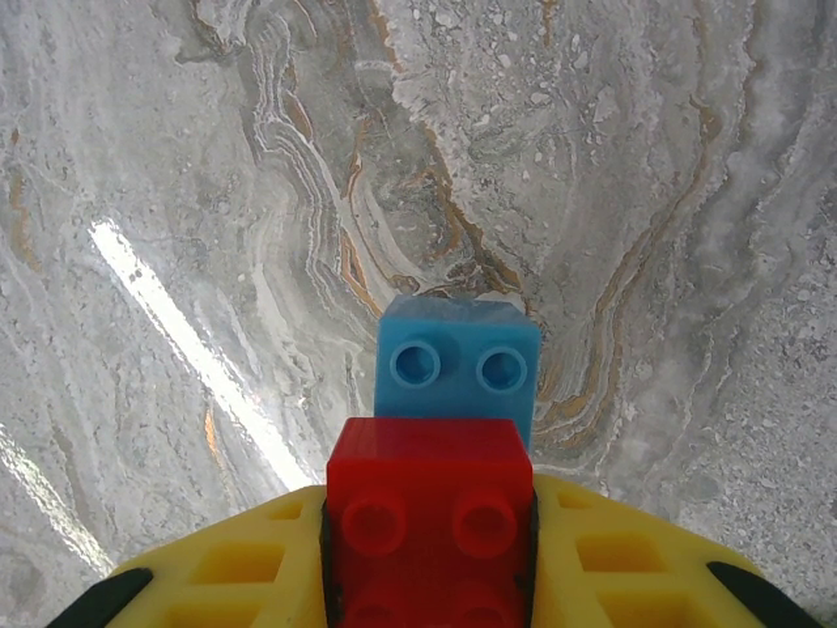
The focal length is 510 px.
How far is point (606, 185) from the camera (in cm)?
16.7
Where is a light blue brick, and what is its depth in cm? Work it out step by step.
Position in the image: (454, 359)
Endpoints: (377, 359), (537, 377)
Apparent span = √((537 − 377)² + (377 − 359)²) = 161 px
Physical span ≈ 3.0 cm
Depth = focal length × physical span ÷ apparent span = 510 × 3.0 ÷ 161 = 9.5 cm
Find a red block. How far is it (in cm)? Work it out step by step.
Position in the image: (428, 496)
Endpoints: (330, 522), (529, 522)
Apparent span = 529 − 330 = 199 px
Physical span ≈ 3.0 cm
Depth = focal length × physical span ÷ apparent span = 510 × 3.0 ÷ 199 = 7.7 cm
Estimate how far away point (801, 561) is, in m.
0.187
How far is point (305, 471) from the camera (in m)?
0.188
